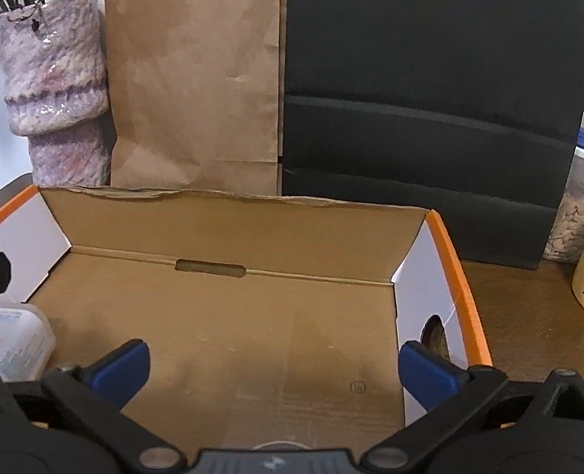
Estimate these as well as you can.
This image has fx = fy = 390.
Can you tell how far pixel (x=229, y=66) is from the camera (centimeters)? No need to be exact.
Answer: 33
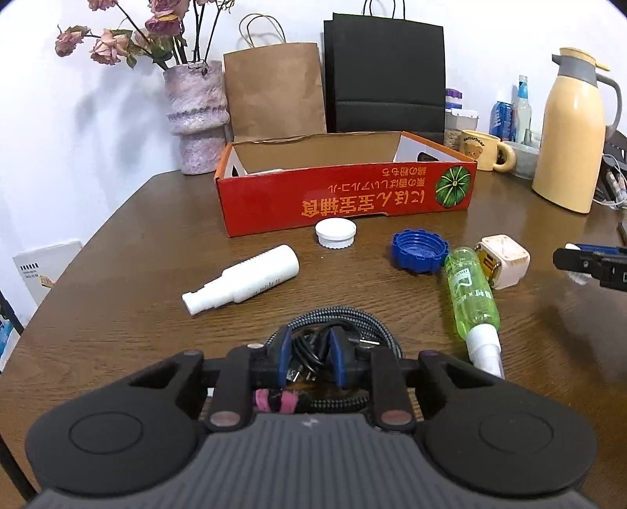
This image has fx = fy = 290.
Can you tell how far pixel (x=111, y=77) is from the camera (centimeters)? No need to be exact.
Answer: 48
